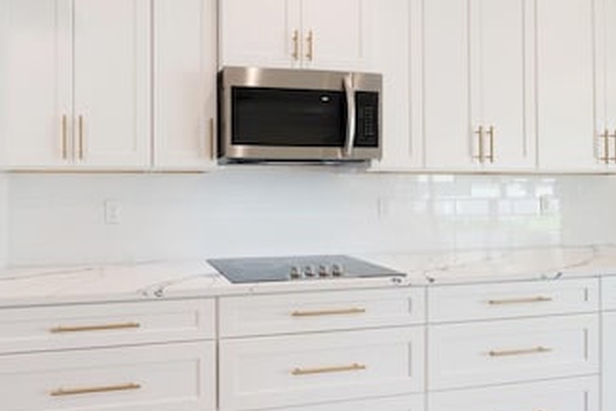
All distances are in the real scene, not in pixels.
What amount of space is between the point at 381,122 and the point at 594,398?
1.63 meters

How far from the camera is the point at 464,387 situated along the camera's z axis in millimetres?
2295

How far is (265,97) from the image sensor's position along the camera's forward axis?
2.08 m

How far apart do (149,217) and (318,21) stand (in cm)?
126

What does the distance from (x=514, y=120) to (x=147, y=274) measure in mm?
2090

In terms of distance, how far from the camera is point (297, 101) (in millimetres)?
2152

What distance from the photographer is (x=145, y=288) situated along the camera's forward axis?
5.65 feet

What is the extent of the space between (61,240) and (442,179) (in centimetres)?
218

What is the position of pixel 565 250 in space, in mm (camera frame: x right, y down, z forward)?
(1448, 255, 3242)

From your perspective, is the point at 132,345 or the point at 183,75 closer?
the point at 132,345

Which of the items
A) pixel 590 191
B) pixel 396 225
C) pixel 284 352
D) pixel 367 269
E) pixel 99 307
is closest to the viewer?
pixel 99 307

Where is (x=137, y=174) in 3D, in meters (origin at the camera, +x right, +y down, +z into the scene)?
(-0.88, -0.16, 2.26)

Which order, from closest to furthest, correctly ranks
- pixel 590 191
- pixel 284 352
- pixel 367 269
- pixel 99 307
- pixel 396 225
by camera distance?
pixel 99 307, pixel 284 352, pixel 367 269, pixel 396 225, pixel 590 191

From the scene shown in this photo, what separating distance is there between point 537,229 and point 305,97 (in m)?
1.91

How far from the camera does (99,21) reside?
72.9 inches

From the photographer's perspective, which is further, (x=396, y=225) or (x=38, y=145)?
(x=396, y=225)

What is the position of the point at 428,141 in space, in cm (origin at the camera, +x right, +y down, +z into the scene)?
(57, -33, 261)

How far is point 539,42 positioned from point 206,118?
74.1 inches

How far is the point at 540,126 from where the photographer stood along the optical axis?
2883 millimetres

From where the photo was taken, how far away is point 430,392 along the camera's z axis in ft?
7.30

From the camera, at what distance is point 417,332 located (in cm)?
219

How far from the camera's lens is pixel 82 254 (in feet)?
7.13

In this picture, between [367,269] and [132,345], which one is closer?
[132,345]
